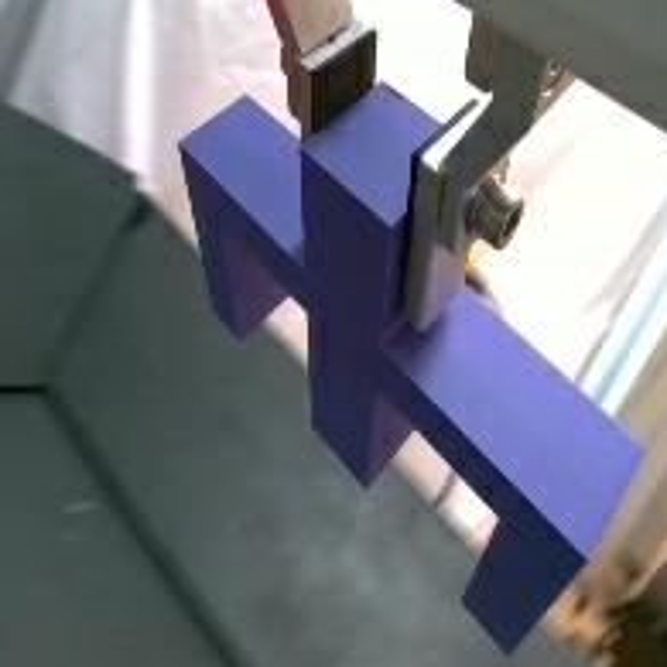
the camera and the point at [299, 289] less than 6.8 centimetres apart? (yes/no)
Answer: no
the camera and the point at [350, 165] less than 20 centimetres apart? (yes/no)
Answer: yes
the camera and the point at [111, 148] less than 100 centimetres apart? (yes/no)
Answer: yes
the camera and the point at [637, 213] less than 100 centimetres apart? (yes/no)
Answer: yes
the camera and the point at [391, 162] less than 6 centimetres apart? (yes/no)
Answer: no
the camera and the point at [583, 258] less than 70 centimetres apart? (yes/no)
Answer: yes
